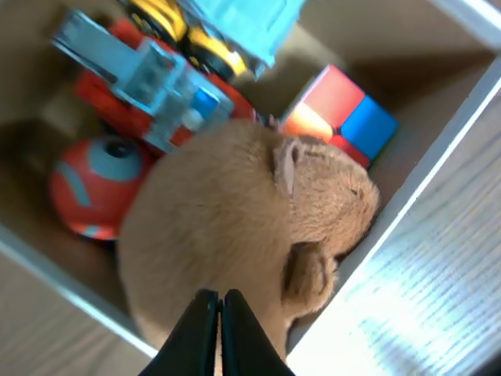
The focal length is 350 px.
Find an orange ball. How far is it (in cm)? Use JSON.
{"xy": [90, 185], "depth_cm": 16.4}
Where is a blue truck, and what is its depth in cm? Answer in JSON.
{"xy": [243, 15], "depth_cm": 16.3}
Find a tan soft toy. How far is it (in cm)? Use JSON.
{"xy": [234, 227], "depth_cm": 12.3}
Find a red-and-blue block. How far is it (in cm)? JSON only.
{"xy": [339, 105], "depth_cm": 17.6}
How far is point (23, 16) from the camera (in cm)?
16.5
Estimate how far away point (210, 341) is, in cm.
6.8
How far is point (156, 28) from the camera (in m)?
0.190
